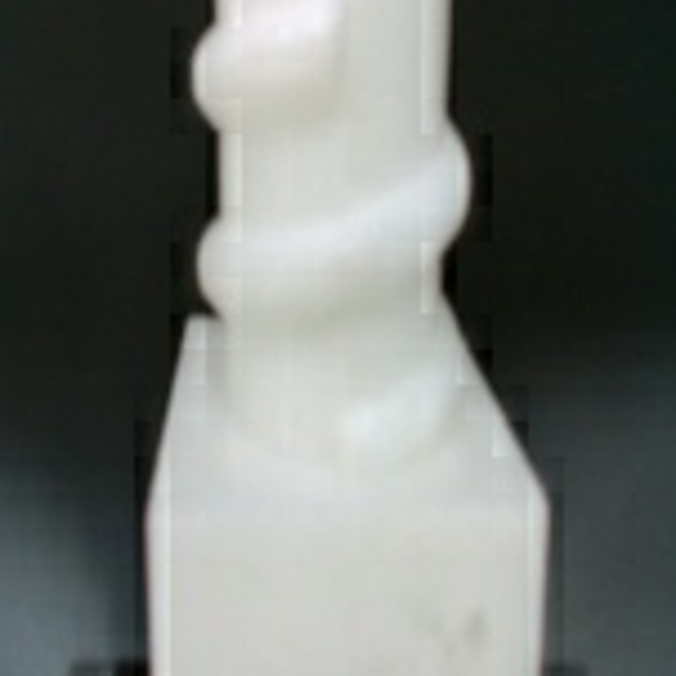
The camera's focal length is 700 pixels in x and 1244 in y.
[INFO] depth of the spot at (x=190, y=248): 3 inches
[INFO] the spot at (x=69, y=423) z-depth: 3 inches
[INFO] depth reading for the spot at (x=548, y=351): 4 inches
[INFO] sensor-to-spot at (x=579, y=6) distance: 3 inches
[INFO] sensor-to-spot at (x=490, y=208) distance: 3 inches
